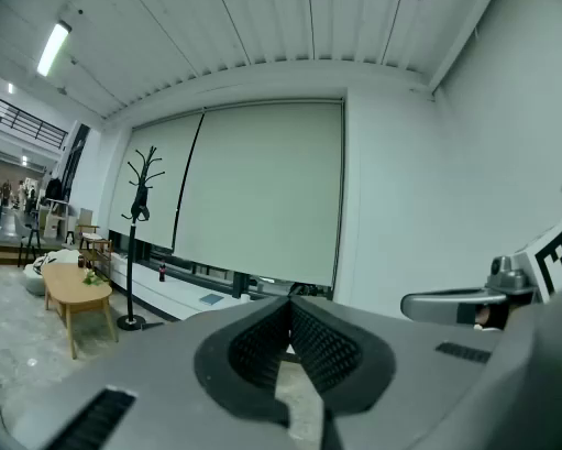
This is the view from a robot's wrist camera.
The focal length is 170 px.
I want to know how far pixel column 408, row 250 is from the camera. No need to be exact. About 1.1 metres
Can you tell how far pixel column 434, row 167 is from the camera? No need to be exact. About 1.1 metres
What's the camera's distance to pixel column 342, row 161? No need to be exact. About 1.4 metres
Compute the norm of the vector from pixel column 408, row 250 to pixel column 434, row 167. No need to be exact. About 0.8 metres
